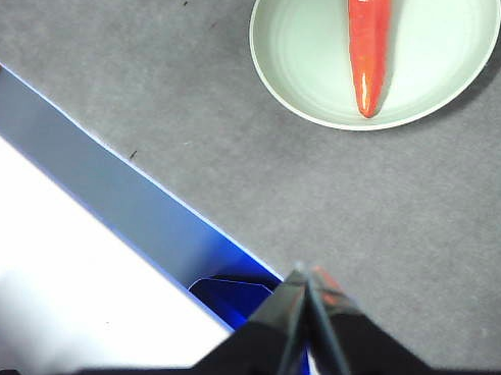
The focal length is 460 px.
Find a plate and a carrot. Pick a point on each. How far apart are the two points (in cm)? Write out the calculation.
Plate: at (433, 39), depth ≈ 37.3 cm
Carrot: at (370, 22), depth ≈ 35.6 cm
Difference across the image ≈ 5.3 cm
Depth difference = 37.3 − 35.6 = 1.7 cm
Total distance = √(difference across the image² + depth difference²) = √(5.3² + 1.7²) = 5.6 cm
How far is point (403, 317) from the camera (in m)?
0.318
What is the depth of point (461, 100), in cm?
35.7
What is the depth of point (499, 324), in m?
0.304
